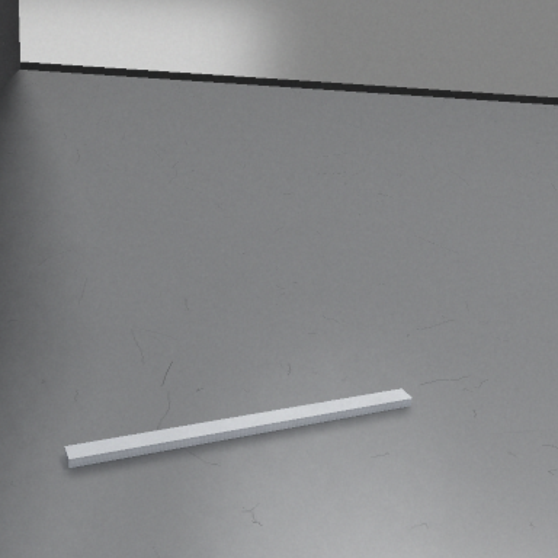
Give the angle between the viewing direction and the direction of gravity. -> ~66 degrees
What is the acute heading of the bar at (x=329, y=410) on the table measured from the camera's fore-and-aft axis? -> ~63 degrees
